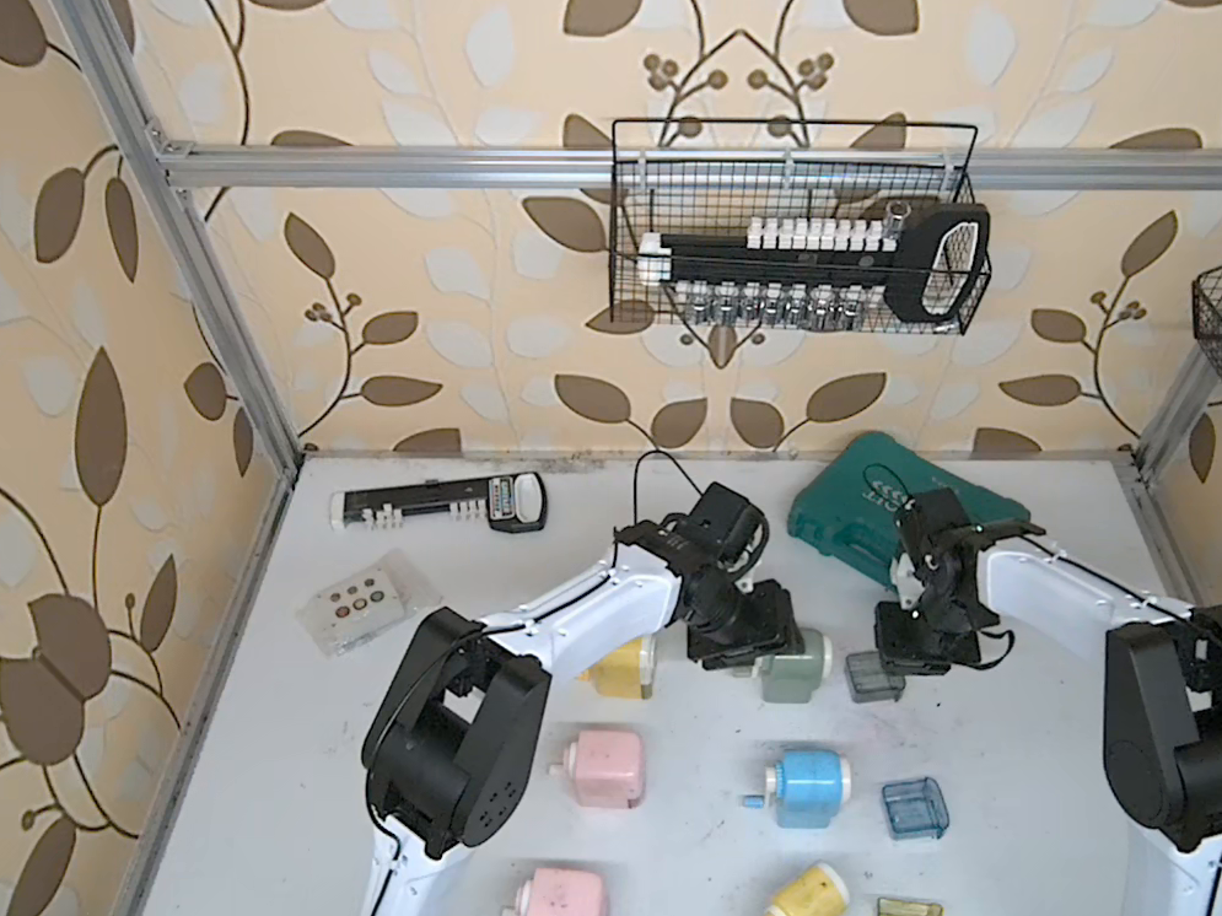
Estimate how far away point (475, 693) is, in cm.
59.9
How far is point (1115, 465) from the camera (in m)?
1.23
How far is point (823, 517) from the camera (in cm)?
110.6
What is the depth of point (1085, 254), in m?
1.03
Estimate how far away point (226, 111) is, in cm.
90.4
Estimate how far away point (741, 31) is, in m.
0.85
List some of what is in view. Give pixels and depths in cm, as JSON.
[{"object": "blue clear sharpener tray", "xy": [916, 809], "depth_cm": 92.0}, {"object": "blue pencil sharpener", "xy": [803, 787], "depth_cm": 85.0}, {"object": "green pencil sharpener", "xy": [789, 679], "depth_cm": 95.6}, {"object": "clear grey sharpener tray", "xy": [870, 685], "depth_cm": 100.0}, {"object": "clear bag of coins", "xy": [391, 589], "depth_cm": 105.8}, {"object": "green plastic tool case", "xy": [873, 497], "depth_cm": 111.3}]
